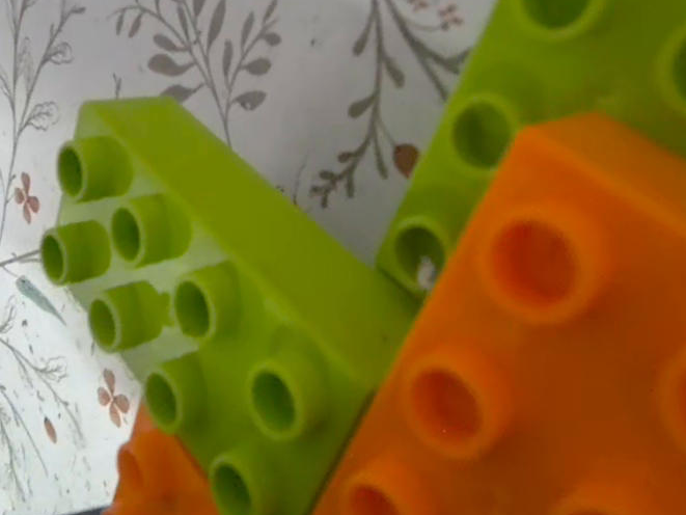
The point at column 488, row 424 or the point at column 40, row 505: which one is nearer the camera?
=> The point at column 488, row 424
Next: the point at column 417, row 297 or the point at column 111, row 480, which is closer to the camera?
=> The point at column 417, row 297
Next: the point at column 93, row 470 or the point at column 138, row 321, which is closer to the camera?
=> The point at column 138, row 321
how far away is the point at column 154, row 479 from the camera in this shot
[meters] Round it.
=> ~0.11 metres
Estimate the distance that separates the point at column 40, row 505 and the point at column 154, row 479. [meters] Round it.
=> ~0.14 metres
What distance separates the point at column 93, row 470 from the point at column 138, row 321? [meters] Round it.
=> ~0.12 metres
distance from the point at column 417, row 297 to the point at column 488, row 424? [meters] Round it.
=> ~0.03 metres
